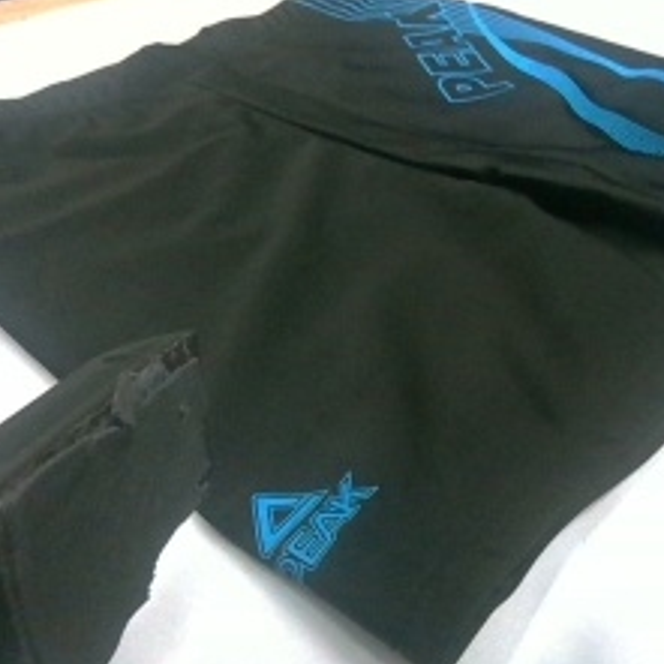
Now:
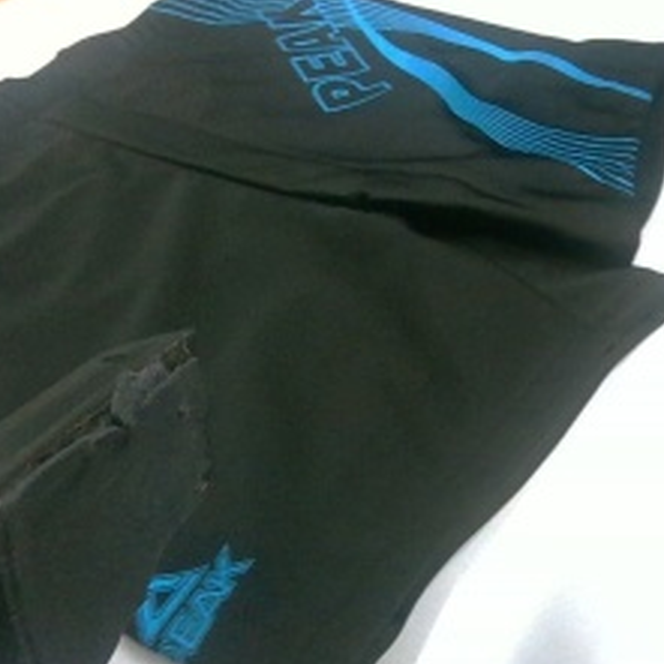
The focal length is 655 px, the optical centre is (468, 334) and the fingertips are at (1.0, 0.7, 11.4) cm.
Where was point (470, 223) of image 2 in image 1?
[597, 208]
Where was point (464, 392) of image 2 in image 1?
[587, 363]
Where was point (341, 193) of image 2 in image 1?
[469, 167]
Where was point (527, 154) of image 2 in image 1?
[650, 156]
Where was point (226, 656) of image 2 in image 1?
[347, 576]
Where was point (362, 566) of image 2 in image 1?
[487, 509]
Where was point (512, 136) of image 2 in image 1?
[634, 140]
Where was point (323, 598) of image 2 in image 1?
[447, 534]
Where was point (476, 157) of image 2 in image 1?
[601, 151]
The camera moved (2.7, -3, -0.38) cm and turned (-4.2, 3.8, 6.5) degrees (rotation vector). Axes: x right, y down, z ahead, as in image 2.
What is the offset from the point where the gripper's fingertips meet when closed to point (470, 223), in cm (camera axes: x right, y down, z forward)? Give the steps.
In image 1: (597, 208)
Lens distortion: small
Corrected for the turn = (597, 208) rotated by (4.2, -3.8, -6.5) degrees = (536, 147)
Disparity in y = 147 - 223 = -76 px
Pixels from centre = 147 - 334 = -187 px
Depth = (focal length * move down - pixels from centre * move ahead) / disparity = (655 * (-3) - (-187) * (-0.38)) / (-76) = (-1965 - 71.06) / (-76) = -2036.06 / (-76) = 26.8 cm
Right of the camera = (x - centre x) * depth / focal length = (470 - 468) * 26.8 / 655 = 0.1 cm
Down from the camera = (y - centre y) * depth / focal length = (223 - 334) * 26.8 / 655 = -4.5 cm
Offset = (right, down, depth) - fingertips = (0.1, -4.5, 26.8) - (1.0, 0.7, 11.4) = (-0.9, -5.2, 15.4) cm
Between the fingers? no
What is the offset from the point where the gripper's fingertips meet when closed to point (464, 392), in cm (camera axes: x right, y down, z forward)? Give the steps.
In image 1: (587, 363)
Lens distortion: small
Corrected for the turn = (587, 363) rotated by (4.2, -3.8, -6.5) degrees = (542, 304)
Disparity in y = 304 - 392 = -88 px
Pixels from centre = 304 - 334 = -30 px
Depth = (focal length * move down - pixels from centre * move ahead) / disparity = (655 * (-3) - (-30) * (-0.38)) / (-88) = (-1965 - 11.4) / (-88) = -1976.4 / (-88) = 22.5 cm
Right of the camera = (x - centre x) * depth / focal length = (464 - 468) * 22.5 / 655 = -0.1 cm
Down from the camera = (y - centre y) * depth / focal length = (392 - 334) * 22.5 / 655 = 2.0 cm
Offset = (right, down, depth) - fingertips = (-0.1, 2.0, 22.5) - (1.0, 0.7, 11.4) = (-1.1, 1.3, 11.1) cm
Between the fingers? no
